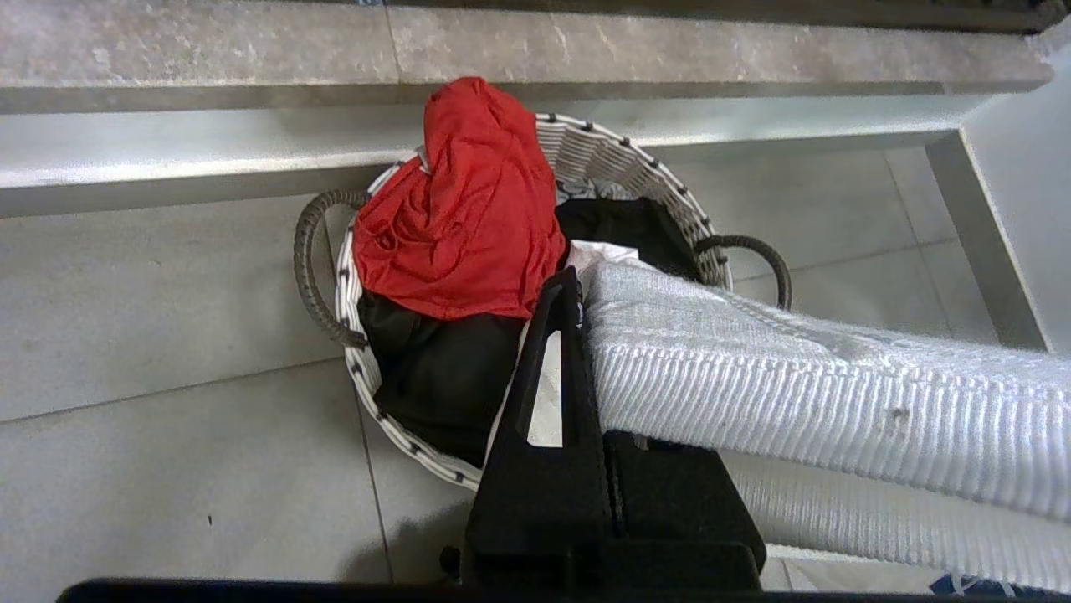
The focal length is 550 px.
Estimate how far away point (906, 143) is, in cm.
120.0
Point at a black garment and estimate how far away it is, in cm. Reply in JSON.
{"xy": [448, 358], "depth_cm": 45.4}
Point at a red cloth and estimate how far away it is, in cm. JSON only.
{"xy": [458, 241], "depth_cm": 45.9}
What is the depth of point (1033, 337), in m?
1.14
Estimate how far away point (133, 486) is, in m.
0.61
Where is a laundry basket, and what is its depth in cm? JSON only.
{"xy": [589, 153], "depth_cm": 58.7}
